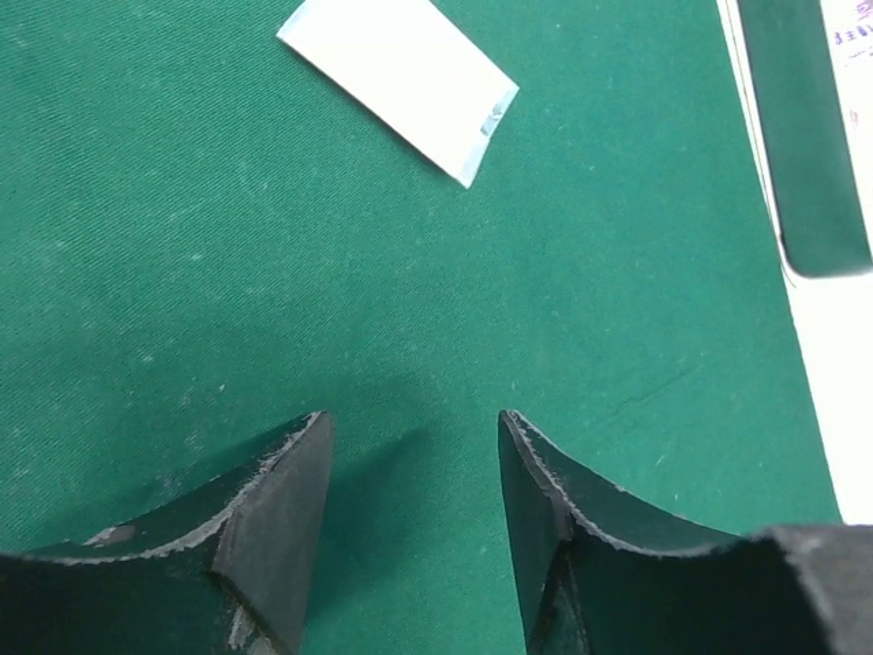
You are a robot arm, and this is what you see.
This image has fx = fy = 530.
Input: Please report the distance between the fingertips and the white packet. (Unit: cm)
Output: 11.0 centimetres.
